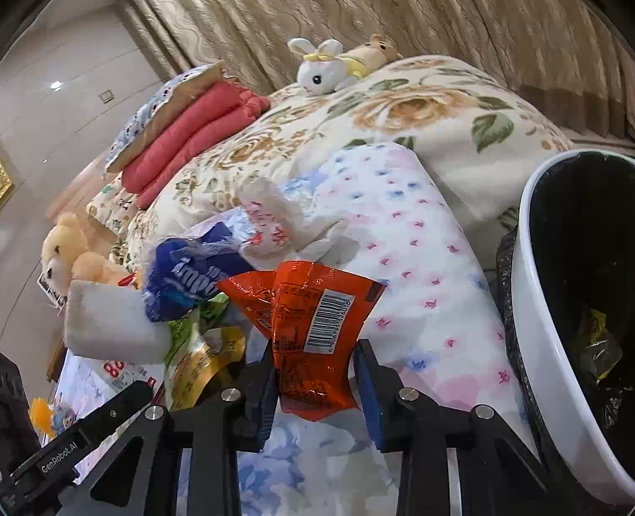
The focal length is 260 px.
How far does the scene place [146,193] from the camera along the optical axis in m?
0.789

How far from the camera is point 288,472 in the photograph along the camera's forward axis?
93mm

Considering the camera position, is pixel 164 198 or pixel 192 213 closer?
pixel 192 213

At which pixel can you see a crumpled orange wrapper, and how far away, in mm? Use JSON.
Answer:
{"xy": [311, 322], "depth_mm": 99}

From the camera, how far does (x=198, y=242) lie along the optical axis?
166mm

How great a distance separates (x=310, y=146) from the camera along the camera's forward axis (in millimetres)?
375

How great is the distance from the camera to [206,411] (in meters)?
0.063

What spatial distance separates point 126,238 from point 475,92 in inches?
46.93

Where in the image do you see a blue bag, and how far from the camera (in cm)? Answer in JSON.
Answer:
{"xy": [184, 280], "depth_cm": 14.9}

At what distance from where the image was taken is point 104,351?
0.132 meters

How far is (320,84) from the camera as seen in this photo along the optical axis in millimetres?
571

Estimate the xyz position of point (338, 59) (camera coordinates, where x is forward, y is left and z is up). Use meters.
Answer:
(0.548, -0.055, 0.534)

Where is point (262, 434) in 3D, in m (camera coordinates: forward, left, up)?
(0.065, 0.017, -0.053)

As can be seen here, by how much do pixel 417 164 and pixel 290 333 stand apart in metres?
0.229

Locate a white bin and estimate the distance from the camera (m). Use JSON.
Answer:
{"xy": [536, 326], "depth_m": 0.063}

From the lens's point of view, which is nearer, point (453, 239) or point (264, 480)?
point (264, 480)

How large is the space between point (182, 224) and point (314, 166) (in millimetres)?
378

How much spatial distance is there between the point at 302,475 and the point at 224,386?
2.44 inches

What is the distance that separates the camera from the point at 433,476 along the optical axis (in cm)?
3.9

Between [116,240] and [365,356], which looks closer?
[365,356]
